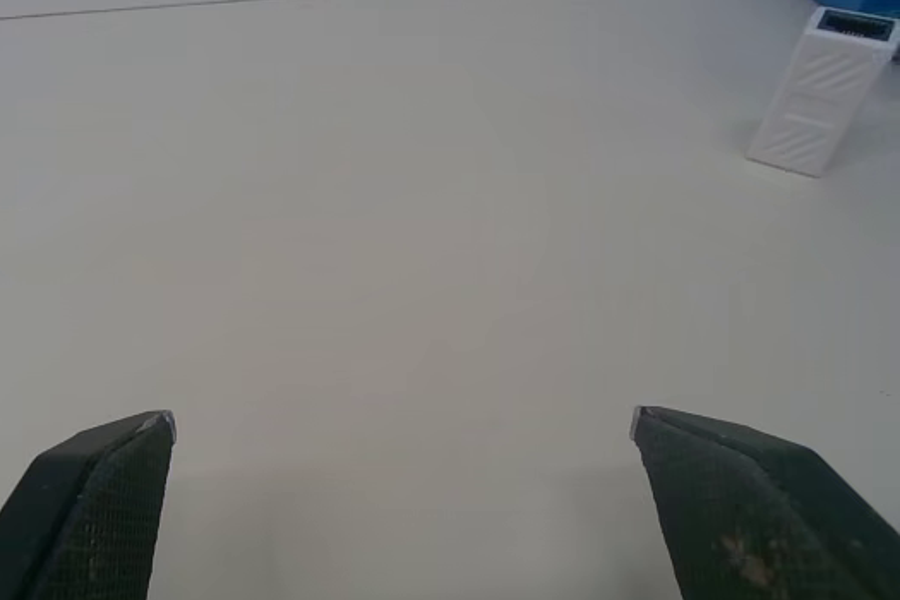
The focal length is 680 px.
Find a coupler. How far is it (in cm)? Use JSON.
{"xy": [822, 91], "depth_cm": 19.1}
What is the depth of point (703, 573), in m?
0.08
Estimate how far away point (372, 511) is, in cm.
12.3
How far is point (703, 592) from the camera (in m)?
0.08
